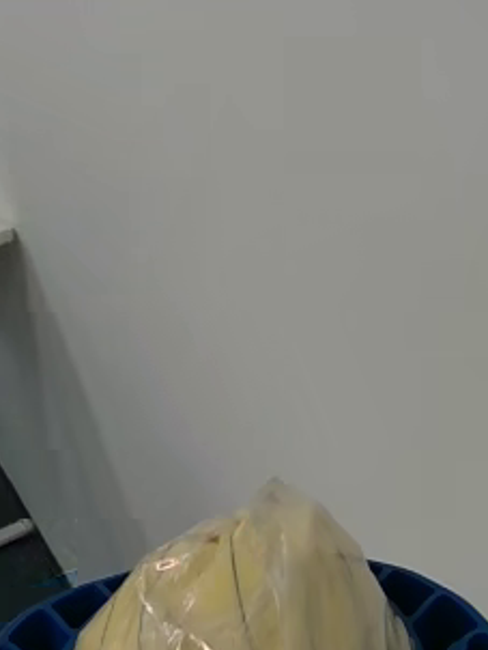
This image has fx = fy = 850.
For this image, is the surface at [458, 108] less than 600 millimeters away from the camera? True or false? True.
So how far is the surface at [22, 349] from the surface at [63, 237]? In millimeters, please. 628 millimeters.
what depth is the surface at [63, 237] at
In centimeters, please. 104.0 centimeters.
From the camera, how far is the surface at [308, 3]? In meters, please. 0.429 meters.
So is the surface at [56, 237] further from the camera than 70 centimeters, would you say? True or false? True.
